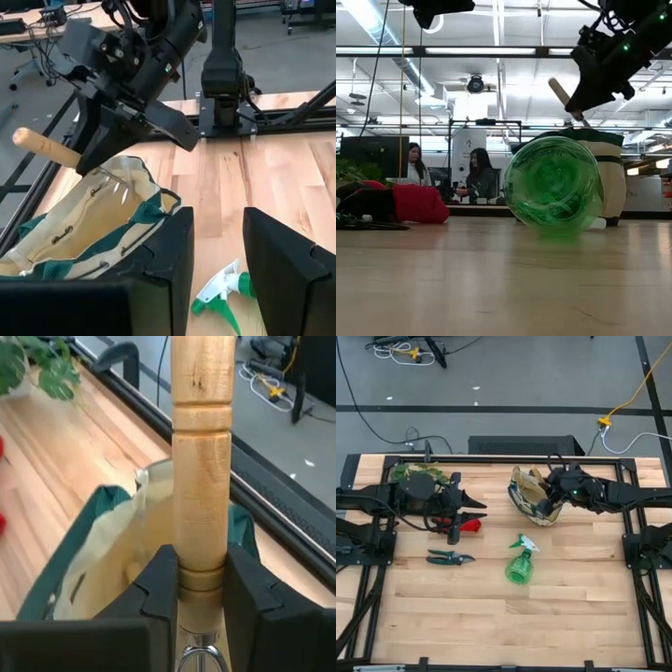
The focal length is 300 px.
From the jaws, how far left or right is the rake handle near [45, 148] in cm? Tell me briefly.
=> Something like 14.0 cm left.
Tool tip moves 25 cm along its heading. Still short of the rake handle near [45, 148] afterwards? Yes or no?
=> no
